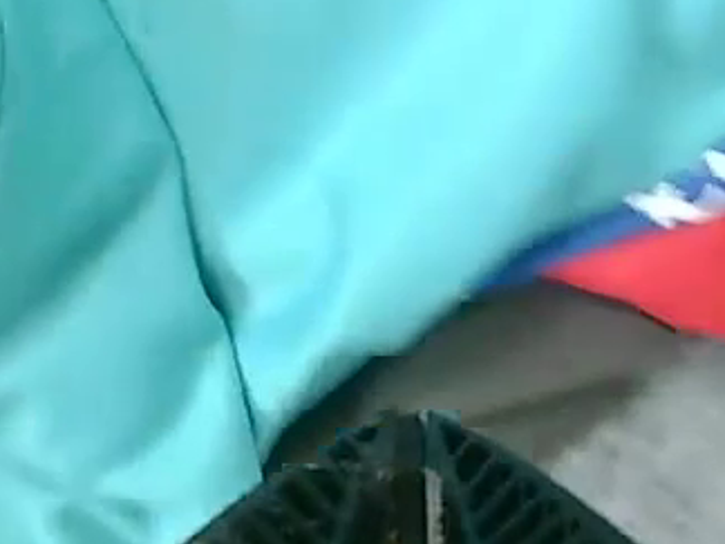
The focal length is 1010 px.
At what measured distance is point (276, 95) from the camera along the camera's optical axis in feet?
0.707

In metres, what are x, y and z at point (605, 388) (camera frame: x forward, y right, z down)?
(0.236, 0.057, 0.028)

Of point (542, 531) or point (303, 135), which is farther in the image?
point (303, 135)

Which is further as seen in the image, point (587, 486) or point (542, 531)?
point (587, 486)

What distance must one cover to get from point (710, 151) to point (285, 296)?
9.4cm

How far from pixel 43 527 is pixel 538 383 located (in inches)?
4.39

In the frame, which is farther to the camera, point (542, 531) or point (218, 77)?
point (218, 77)

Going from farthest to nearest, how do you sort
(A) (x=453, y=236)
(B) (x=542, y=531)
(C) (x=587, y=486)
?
(C) (x=587, y=486) → (A) (x=453, y=236) → (B) (x=542, y=531)

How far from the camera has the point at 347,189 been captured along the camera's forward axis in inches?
8.44

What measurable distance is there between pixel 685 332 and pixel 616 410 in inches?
0.99

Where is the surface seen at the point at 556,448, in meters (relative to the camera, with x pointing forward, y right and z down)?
(0.238, 0.046, 0.042)

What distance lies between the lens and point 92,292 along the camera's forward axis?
211mm

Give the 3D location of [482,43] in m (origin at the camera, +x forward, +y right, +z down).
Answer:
(0.204, 0.024, -0.046)

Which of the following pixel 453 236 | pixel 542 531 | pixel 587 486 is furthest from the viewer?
pixel 587 486

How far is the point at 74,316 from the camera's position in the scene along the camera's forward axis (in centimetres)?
21.1

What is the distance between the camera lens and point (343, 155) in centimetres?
21.5

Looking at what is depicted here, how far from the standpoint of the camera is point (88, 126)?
0.680 feet

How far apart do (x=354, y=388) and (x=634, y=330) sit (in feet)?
0.218

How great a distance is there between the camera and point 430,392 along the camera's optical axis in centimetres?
23.4

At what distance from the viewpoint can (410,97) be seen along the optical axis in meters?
0.210

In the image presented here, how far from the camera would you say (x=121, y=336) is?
0.698ft

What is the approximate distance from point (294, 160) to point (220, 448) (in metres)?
0.062
